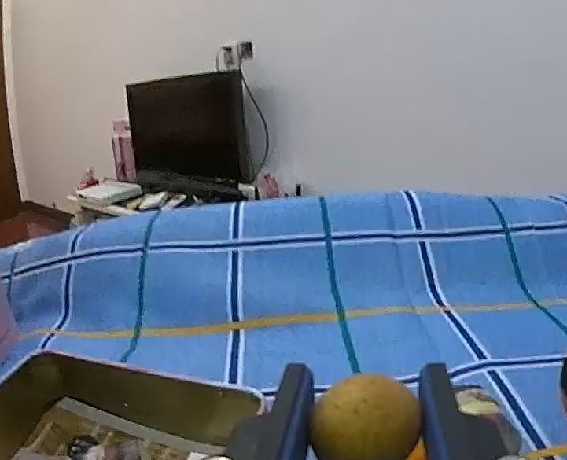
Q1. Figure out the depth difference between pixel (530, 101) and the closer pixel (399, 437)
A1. 110.1 cm

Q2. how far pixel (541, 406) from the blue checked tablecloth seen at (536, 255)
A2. 18.2 cm

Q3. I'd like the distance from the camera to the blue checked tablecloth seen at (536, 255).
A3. 36.9 cm

